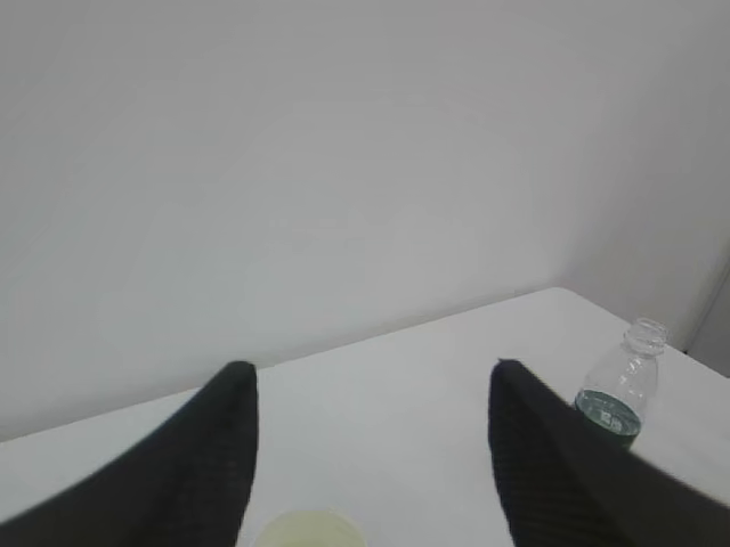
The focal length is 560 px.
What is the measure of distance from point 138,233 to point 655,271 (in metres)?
1.093

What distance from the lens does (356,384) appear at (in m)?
0.622

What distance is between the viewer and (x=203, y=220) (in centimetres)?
49.6

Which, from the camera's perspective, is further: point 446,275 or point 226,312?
point 446,275

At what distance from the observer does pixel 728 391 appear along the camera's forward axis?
2.470 feet

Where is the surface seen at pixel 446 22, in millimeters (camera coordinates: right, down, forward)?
(78, -224, 544)

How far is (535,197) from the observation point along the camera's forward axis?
2.600 feet

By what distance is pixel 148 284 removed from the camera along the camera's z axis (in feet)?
1.634

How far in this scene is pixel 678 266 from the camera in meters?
1.266

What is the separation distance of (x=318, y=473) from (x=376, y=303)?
0.810 ft

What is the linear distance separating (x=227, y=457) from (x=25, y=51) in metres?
0.353

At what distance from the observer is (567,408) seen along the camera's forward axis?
0.096 metres

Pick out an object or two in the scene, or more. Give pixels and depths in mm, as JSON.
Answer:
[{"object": "bottle", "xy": [615, 389], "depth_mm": 508}]

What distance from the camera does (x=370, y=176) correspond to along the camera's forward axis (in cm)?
58.6

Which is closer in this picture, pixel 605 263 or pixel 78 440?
pixel 78 440

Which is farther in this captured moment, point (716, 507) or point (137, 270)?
point (137, 270)

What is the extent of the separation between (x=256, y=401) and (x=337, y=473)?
420mm

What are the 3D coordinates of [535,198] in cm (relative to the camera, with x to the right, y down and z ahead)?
(24.0, -7.9, 79.4)
